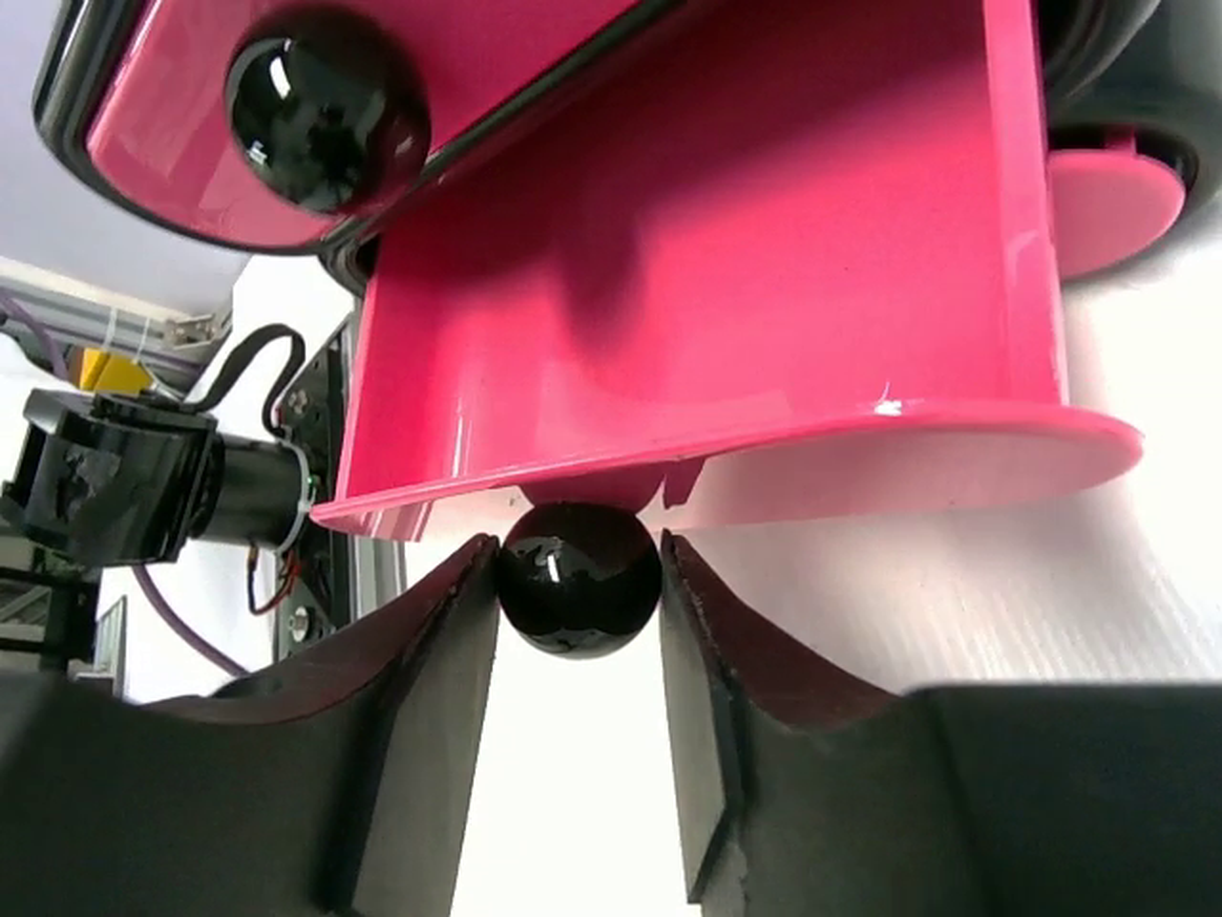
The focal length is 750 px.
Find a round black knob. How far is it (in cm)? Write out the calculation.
Location: (579, 568)
Edge pixels: (578, 505), (578, 658)
Size in pixels = 658 - 505 = 153 px
Real size: about 2.7 cm
Distance = focal length * real size / size in pixels = 750 * 2.7 / 153 = 13.2 cm
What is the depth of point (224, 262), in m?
0.670
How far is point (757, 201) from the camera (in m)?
0.149
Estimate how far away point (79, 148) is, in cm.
15.3
